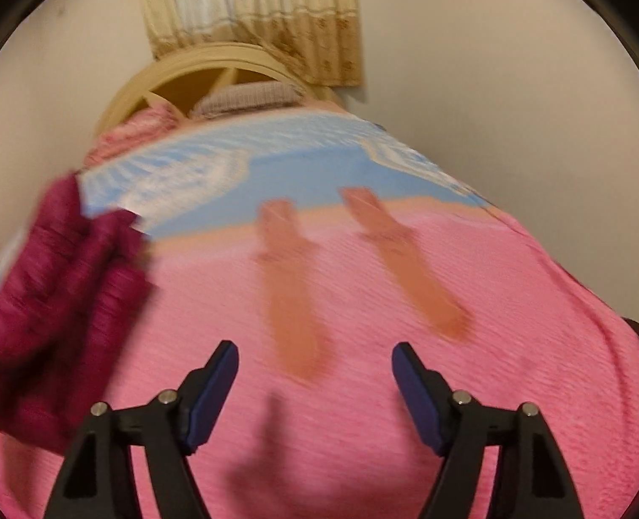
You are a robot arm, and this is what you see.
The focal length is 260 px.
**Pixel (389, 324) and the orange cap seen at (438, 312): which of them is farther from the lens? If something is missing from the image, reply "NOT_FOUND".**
NOT_FOUND

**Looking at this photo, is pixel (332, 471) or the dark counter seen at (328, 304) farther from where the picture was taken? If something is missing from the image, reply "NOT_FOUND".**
NOT_FOUND

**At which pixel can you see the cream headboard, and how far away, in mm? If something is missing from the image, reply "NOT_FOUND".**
(202, 69), 1200 mm

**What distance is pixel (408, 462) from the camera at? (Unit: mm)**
111 mm.

